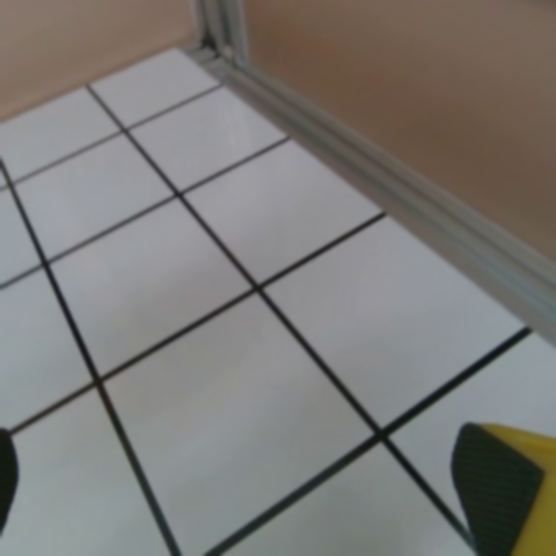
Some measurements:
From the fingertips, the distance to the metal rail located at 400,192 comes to 24.0 cm.
